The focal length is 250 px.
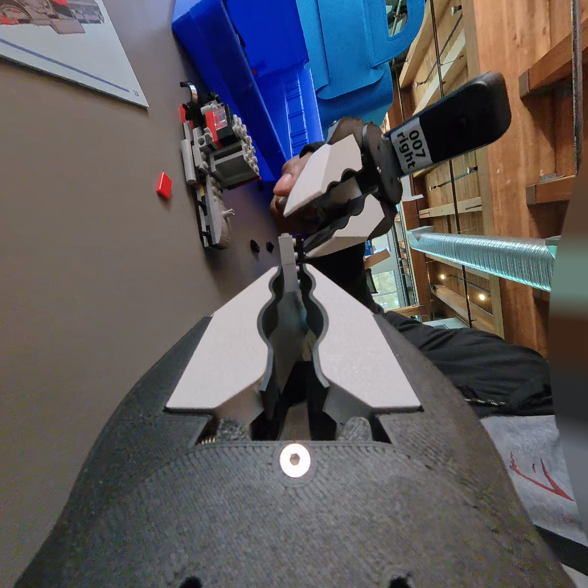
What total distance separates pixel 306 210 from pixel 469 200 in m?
5.308

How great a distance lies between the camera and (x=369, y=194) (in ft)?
0.655

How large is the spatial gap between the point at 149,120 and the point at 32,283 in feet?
0.439

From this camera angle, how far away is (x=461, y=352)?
0.365 metres

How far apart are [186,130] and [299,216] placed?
0.376 ft

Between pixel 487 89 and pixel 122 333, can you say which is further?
pixel 487 89

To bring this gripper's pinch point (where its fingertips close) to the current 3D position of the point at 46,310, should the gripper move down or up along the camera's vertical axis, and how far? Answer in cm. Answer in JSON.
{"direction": "down", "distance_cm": 2.2}

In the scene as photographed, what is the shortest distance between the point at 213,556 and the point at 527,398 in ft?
1.246

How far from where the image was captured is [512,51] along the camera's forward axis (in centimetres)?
278.4

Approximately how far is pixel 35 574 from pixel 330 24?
2.423ft

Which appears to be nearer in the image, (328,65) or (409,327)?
(409,327)

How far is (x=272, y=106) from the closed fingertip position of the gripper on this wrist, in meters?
0.421

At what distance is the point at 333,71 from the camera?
1.677ft

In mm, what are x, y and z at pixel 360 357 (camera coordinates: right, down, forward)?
(21, 20, 78)

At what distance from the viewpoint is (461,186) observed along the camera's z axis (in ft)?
15.492

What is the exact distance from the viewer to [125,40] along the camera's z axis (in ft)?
0.510

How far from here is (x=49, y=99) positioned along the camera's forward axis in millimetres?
105

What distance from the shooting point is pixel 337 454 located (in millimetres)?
51

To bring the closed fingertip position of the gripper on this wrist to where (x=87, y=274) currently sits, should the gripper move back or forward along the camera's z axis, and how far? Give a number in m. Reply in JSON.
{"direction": "back", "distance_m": 0.047}

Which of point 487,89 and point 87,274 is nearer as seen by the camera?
point 87,274

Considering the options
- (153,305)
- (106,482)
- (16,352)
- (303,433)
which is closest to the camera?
(106,482)

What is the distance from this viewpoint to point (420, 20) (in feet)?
1.478

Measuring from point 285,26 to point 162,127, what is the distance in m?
0.410

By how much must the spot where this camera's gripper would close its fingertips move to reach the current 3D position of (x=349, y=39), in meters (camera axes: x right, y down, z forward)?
(0.109, -0.489, 0.336)

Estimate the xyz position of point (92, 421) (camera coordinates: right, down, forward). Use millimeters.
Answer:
(-79, 50, 96)

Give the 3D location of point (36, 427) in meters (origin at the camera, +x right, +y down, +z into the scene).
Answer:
(-0.084, 0.044, 0.081)

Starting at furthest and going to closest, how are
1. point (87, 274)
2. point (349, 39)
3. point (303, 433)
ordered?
point (349, 39)
point (303, 433)
point (87, 274)
